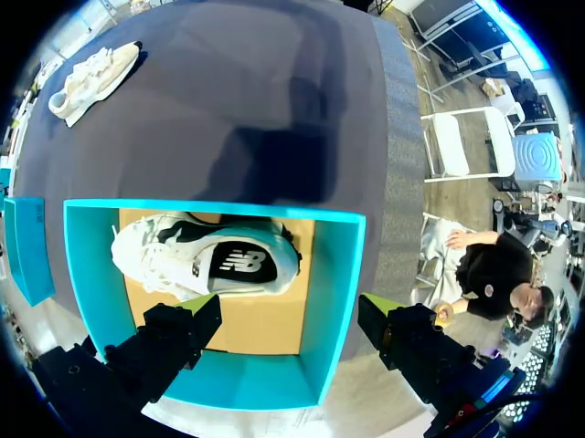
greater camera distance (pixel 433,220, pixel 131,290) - pixel 433,220
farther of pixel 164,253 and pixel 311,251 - pixel 311,251
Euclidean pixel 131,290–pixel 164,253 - 207 mm
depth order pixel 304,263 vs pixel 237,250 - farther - pixel 304,263
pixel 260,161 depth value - 287 mm
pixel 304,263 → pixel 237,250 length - 117 mm
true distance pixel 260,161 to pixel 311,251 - 163 mm
